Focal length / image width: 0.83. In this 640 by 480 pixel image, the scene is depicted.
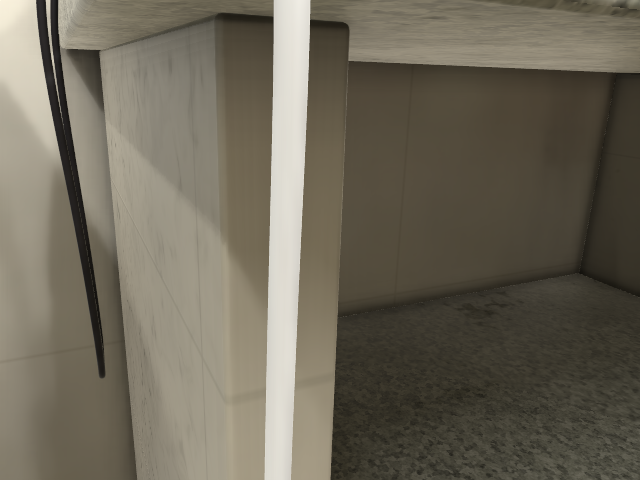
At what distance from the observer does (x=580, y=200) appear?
102.6 centimetres

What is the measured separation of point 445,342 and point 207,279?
0.623m

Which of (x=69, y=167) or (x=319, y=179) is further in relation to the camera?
(x=69, y=167)

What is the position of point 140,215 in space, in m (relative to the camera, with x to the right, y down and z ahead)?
(-0.138, -0.019, 0.408)

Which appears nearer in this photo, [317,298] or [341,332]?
[317,298]

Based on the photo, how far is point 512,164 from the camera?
0.924 m

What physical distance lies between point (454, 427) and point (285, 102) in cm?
57.6

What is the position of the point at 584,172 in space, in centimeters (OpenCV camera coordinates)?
(50.2, -12.8, 100.9)

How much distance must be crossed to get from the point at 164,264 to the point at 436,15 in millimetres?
222

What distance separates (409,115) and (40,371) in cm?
62.0

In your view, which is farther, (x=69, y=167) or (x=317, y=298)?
(x=69, y=167)

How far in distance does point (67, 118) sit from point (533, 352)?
2.170 feet

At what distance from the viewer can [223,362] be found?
0.210 m

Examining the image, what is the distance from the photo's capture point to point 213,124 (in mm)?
187

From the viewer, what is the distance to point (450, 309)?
89.5cm

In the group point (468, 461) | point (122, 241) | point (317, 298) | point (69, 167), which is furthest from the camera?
point (122, 241)

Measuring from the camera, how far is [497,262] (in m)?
0.976

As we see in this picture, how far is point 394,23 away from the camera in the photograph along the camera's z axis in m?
0.193

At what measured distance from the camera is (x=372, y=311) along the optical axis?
0.878m

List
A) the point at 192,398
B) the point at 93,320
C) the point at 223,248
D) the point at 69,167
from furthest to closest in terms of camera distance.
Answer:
1. the point at 93,320
2. the point at 69,167
3. the point at 192,398
4. the point at 223,248

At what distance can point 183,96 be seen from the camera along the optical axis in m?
0.226

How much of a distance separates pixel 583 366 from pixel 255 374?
65.4cm

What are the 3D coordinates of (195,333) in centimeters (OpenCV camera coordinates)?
(-6.0, 4.5, 25.6)
